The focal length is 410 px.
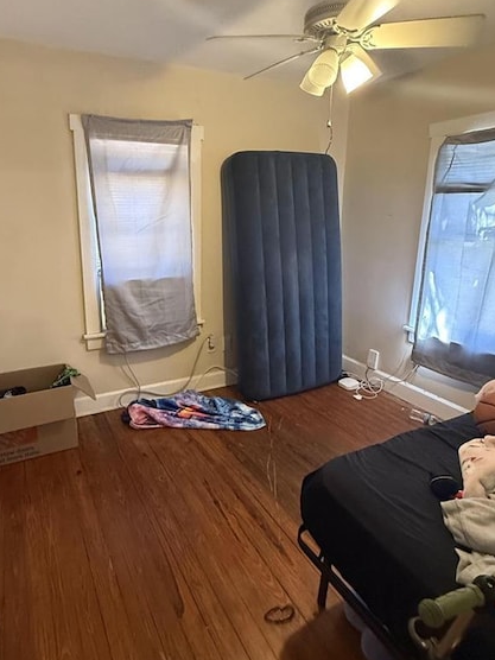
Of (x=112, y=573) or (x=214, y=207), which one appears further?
(x=214, y=207)

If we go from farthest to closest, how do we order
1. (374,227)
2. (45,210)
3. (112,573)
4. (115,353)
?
(374,227) → (115,353) → (45,210) → (112,573)

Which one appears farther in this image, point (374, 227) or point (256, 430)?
point (374, 227)

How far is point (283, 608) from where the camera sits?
161cm

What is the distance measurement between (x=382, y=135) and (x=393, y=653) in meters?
3.12

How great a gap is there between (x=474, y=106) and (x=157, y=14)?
78.7 inches

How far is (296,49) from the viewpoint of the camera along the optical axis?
2.44 metres

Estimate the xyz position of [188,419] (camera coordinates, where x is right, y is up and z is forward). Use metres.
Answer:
(-0.43, -0.61, 2.82)

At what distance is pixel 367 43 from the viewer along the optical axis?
1.86 m

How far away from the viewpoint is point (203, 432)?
2.73 metres

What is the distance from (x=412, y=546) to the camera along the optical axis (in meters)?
1.20

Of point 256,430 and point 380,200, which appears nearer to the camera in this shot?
point 256,430

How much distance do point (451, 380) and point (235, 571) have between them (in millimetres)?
2021

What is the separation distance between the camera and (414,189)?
3041 millimetres

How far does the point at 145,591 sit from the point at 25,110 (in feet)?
8.40

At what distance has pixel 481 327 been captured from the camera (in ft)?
9.14

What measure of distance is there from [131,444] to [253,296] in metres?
1.31

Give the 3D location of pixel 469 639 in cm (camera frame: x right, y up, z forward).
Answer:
(47, -67, 102)

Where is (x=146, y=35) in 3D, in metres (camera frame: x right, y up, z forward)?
(-0.57, 1.66, 2.13)

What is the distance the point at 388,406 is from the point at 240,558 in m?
1.81

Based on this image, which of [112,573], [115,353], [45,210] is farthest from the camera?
[115,353]

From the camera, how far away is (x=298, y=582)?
1726 millimetres

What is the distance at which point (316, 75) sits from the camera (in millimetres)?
1862
